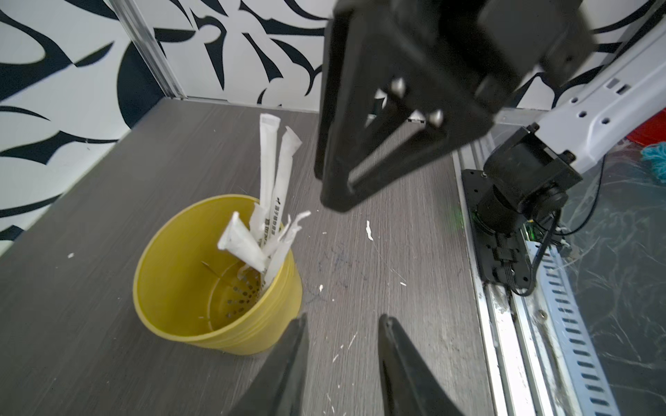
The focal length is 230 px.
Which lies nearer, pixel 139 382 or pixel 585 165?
pixel 585 165

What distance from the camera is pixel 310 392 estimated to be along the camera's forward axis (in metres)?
0.259

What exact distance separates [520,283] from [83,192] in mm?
738

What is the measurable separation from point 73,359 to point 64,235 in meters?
0.203

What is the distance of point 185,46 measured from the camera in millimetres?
562

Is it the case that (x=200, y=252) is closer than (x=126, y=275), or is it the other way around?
(x=200, y=252)

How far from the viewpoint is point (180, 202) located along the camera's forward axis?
0.414 metres

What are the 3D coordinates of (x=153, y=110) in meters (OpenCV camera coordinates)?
(-0.462, -0.206, 0.576)

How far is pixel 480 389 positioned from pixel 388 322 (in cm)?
27.8

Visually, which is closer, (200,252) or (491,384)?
(200,252)

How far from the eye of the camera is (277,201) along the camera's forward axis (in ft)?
0.663

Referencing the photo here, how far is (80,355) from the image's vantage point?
0.279 meters

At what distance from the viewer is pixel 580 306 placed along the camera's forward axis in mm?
310

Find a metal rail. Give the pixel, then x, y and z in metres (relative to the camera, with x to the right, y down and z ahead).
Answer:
(512, 323), at (0.223, 0.151, 0.299)

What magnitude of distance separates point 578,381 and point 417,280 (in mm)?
193

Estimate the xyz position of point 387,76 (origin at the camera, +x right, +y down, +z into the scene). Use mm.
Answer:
(16, -38, 76)

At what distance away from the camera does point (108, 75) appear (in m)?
0.500

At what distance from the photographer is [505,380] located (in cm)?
26.6
